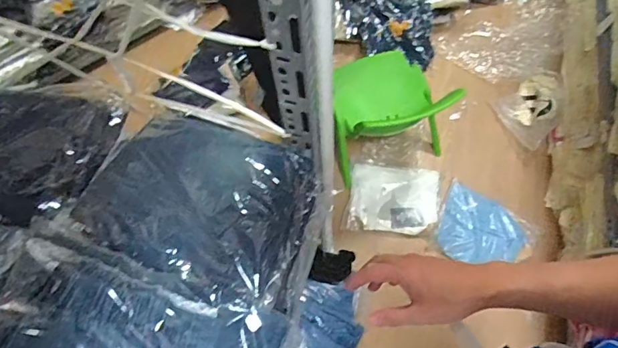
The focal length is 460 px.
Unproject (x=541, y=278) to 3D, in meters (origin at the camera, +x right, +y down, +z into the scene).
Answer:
(0.232, 0.104, 0.459)

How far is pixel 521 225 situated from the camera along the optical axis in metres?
1.514

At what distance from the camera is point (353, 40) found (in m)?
1.823

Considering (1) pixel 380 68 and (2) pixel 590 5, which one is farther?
(2) pixel 590 5

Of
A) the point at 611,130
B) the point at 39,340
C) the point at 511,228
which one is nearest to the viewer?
the point at 39,340

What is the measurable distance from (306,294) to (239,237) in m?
0.546

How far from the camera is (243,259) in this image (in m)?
0.533

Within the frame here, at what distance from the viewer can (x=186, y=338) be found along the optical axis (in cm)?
48.0

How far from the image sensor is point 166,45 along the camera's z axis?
1.989ft

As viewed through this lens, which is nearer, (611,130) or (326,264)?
(326,264)

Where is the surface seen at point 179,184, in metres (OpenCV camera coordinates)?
(-0.168, 0.013, 0.596)

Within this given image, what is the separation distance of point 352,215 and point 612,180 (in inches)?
29.37

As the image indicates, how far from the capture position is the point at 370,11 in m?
1.799

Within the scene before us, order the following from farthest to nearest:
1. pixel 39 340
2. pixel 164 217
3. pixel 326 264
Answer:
pixel 326 264, pixel 164 217, pixel 39 340

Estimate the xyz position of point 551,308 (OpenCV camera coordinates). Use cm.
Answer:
(24.2, 13.4, 45.8)

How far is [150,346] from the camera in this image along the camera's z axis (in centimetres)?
46.9

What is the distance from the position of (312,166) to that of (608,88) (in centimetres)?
112.8

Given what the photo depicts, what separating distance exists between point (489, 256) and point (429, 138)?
47.1cm

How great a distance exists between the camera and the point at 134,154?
2.060 feet

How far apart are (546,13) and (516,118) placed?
51.3 cm

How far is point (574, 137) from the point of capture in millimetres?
1571

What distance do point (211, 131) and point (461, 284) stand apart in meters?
0.373

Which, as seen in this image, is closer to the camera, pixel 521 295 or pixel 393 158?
pixel 521 295
